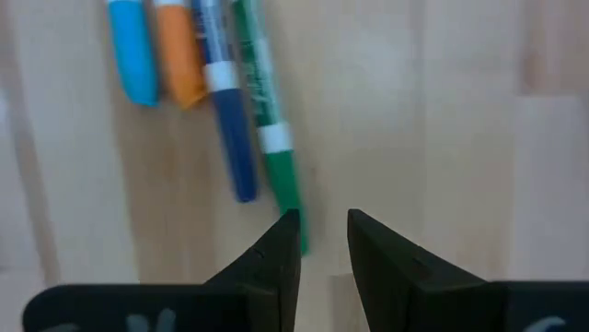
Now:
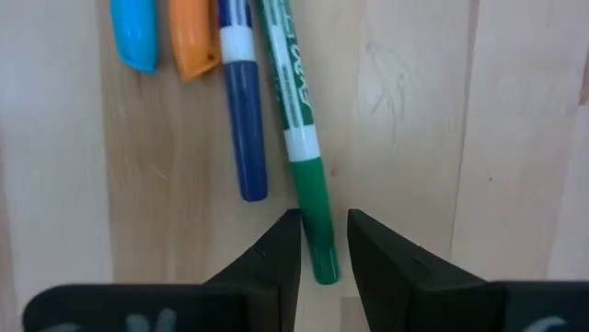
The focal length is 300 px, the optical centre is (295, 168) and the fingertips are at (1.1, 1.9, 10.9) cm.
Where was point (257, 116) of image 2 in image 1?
[243, 134]
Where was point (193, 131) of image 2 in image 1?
[193, 149]
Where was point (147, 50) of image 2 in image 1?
[147, 87]
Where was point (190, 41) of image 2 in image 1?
[182, 77]
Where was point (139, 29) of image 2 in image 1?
[140, 71]
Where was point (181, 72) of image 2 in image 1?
[179, 101]
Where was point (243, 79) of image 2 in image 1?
[229, 105]
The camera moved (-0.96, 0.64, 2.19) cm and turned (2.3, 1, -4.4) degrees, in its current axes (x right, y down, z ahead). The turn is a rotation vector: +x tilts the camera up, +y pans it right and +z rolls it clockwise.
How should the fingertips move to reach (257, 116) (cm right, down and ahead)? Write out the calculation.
In image 1: (243, 134)
Lens distortion: small
Corrected for the turn = (243, 134) rotated by (-2.3, -1, 4.4) degrees = (240, 142)
Disparity in y = 142 - 116 = 26 px
Pixels from centre = 142 - 168 = -26 px
Depth = (focal length * move down - pixels from centre * move ahead) / disparity = (300 * 0.64 - (-26) * 2.19) / 26 = (192 - (-56.94)) / 26 = 248.94 / 26 = 9.6 cm
Right of the camera = (x - centre x) * depth / focal length = (257 - 295) * 9.6 / 300 = -1.2 cm
Down from the camera = (y - centre y) * depth / focal length = (116 - 168) * 9.6 / 300 = -1.7 cm
Offset = (right, down, depth) - fingertips = (-1.2, -1.7, 9.6) - (1.1, 1.9, 10.9) = (-2.3, -3.6, -1.3) cm
Would the fingertips close on that exact spot? no
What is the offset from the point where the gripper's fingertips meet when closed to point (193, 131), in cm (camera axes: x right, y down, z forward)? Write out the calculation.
In image 1: (193, 149)
Lens distortion: small
Corrected for the turn = (193, 149) rotated by (-2.3, -1, 4.4) degrees = (189, 153)
Disparity in y = 153 - 131 = 22 px
Pixels from centre = 153 - 168 = -15 px
Depth = (focal length * move down - pixels from centre * move ahead) / disparity = (300 * 0.64 - (-15) * 2.19) / 22 = (192 - (-32.85)) / 22 = 224.85 / 22 = 10.2 cm
Right of the camera = (x - centre x) * depth / focal length = (193 - 295) * 10.2 / 300 = -3.5 cm
Down from the camera = (y - centre y) * depth / focal length = (131 - 168) * 10.2 / 300 = -1.3 cm
Offset = (right, down, depth) - fingertips = (-3.5, -1.3, 10.2) - (1.1, 1.9, 10.9) = (-4.6, -3.2, -0.7) cm
Would the fingertips close on that exact spot? no
